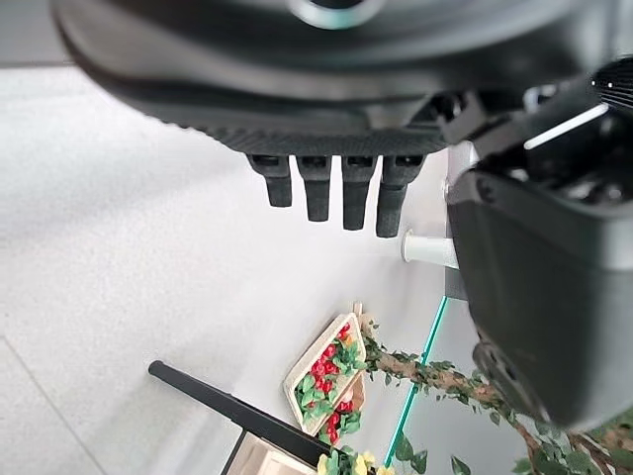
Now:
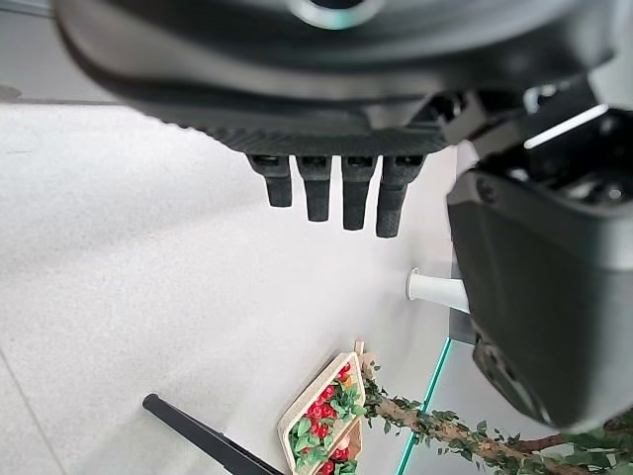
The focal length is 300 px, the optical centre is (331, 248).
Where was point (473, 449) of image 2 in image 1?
[469, 394]
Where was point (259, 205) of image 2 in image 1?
[246, 169]
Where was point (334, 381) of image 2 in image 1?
[335, 340]
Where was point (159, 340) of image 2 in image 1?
[158, 310]
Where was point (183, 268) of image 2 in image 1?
[173, 238]
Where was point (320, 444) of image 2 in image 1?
[325, 398]
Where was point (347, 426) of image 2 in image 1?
[350, 380]
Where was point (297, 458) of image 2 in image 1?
[304, 412]
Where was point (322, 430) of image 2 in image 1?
[326, 386]
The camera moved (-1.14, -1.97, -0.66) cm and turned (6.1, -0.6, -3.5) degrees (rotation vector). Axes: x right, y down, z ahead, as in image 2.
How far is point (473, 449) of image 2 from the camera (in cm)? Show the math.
Match in image 1: (469, 394)
Lens distortion: small
Without the rotation = (469, 394) rotated by (-6.1, 0.6, 3.5) degrees = (471, 446)
Disparity in y = 446 - 449 = -3 px, too small to triangulate
Depth by eye: about 117.5 cm
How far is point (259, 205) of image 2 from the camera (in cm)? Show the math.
Match in image 1: (246, 169)
Lens distortion: small
Without the rotation = (246, 169) rotated by (-6.1, 0.6, 3.5) degrees = (255, 198)
Disparity in y = 198 - 205 = -7 px, too small to triangulate
Depth by eye: about 95.4 cm
